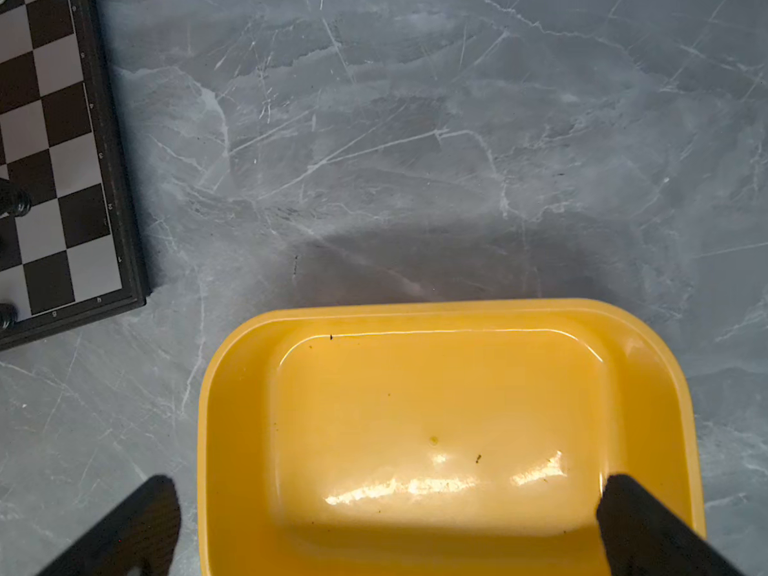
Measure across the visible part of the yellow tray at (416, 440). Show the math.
Real size ≈ 24.2 cm
Opposite edges: (197, 474), (699, 474)
Apparent size = 699 - 197 = 502 px
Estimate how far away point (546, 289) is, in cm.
27.4
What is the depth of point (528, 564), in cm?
25.7
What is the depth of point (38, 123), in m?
0.315
